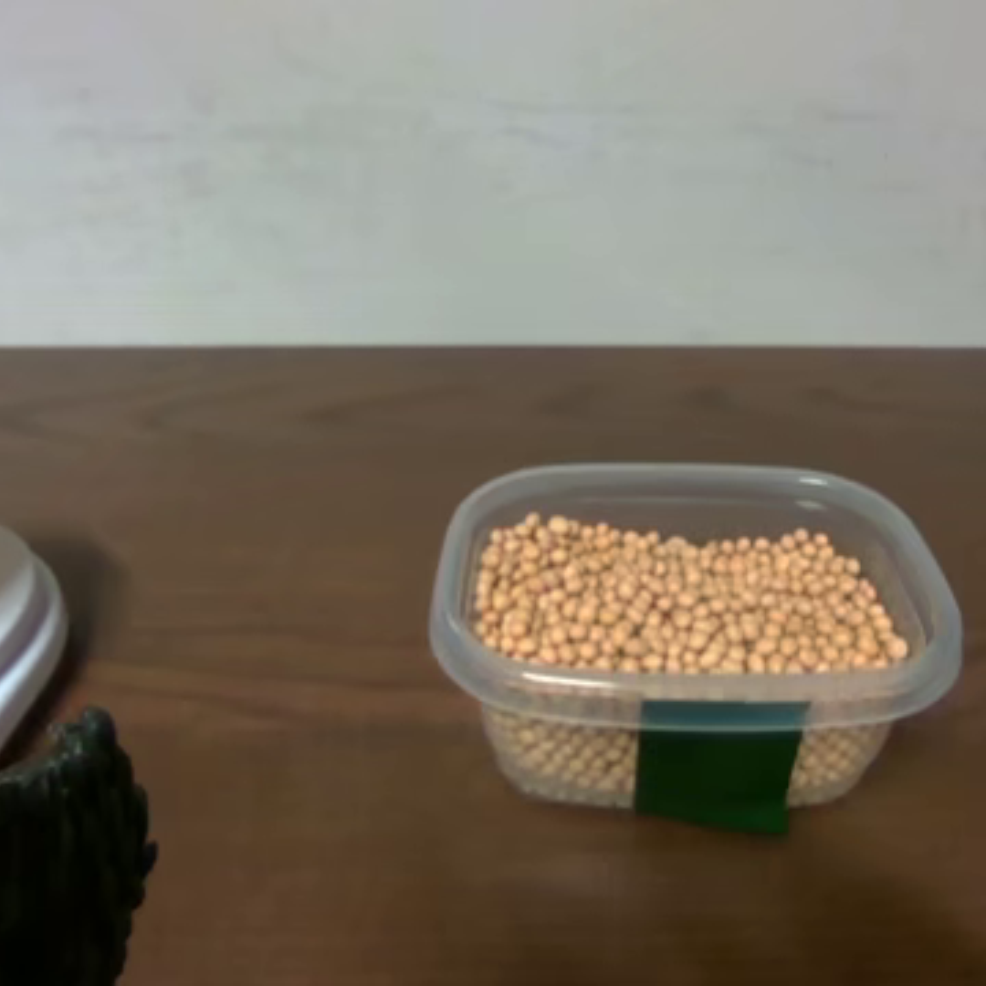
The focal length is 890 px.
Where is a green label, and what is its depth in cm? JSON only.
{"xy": [713, 770], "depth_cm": 26.5}
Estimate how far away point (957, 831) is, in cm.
28.3
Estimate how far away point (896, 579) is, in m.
0.299
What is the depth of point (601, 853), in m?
0.277
